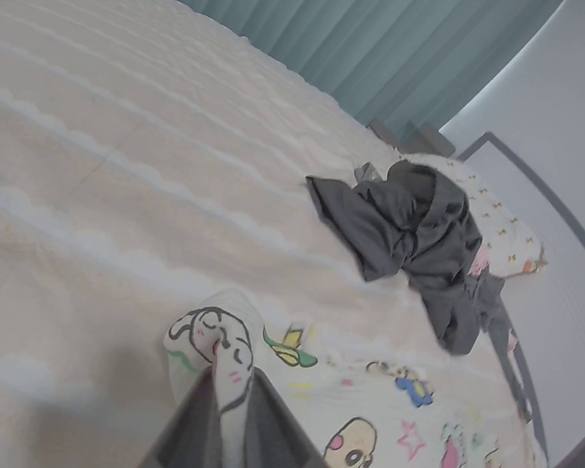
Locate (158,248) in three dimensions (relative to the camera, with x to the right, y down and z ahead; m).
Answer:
(-0.079, 0.009, 0.143)

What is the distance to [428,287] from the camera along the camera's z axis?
1.183ft

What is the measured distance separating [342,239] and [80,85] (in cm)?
31.3

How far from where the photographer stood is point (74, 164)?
0.13 meters

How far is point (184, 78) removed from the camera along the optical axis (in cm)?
31.4

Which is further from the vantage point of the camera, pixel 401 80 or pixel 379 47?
pixel 401 80

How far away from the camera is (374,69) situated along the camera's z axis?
126.4 centimetres

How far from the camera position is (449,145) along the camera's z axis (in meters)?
1.40

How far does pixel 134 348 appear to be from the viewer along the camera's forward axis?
0.10m

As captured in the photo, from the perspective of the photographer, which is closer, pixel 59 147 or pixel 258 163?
pixel 59 147

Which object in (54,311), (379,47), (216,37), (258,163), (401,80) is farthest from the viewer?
(401,80)

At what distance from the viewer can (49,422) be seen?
0.196 feet

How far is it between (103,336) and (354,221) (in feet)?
0.89

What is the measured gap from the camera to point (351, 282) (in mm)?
261

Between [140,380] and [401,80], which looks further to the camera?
[401,80]

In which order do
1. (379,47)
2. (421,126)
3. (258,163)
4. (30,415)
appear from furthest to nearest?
1. (421,126)
2. (379,47)
3. (258,163)
4. (30,415)

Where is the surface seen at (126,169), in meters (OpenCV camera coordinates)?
(-0.115, -0.046, 0.159)

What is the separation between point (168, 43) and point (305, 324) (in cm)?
49.4

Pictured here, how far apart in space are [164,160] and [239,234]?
8.6 centimetres

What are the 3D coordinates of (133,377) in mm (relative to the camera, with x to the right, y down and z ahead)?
(-68, 66, 95)

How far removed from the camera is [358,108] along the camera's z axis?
1.43m

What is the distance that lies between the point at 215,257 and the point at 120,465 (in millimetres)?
128

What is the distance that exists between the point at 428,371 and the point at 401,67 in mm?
1505
